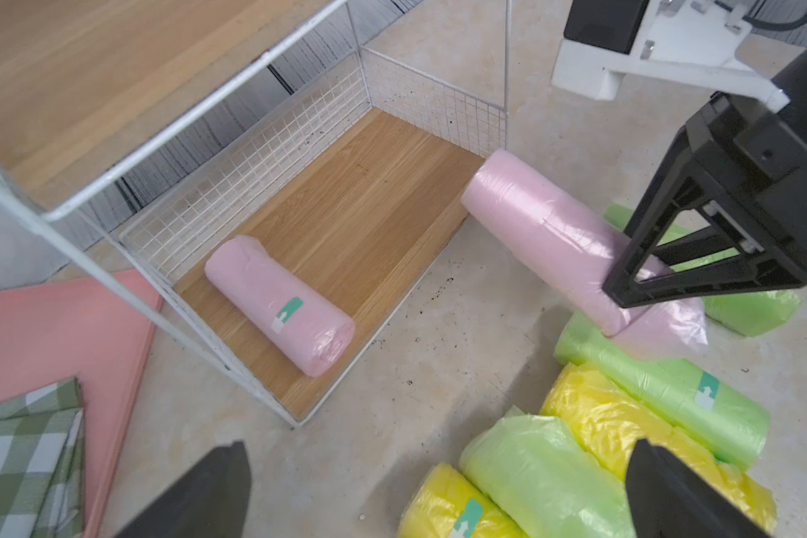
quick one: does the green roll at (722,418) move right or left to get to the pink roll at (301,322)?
left
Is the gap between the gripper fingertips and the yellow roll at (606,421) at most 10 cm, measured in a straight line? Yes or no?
no
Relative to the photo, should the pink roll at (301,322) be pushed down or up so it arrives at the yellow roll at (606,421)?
down
